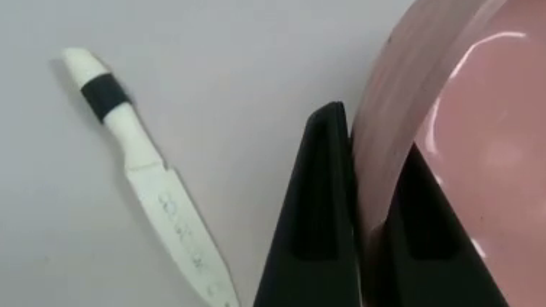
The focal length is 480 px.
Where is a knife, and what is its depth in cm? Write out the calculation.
Position in the image: (170, 209)
Edge pixels: (136, 194), (176, 173)
Apparent size = sqrt((176 - 136)^2 + (194 - 173)^2) = 45 px
Real size ≈ 2.6 cm
Distance = focal length * real size / apparent size = 480 * 2.6 / 45 = 27.7 cm
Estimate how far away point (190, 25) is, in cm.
35.7
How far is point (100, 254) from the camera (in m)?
0.278
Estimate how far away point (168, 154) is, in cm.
31.3
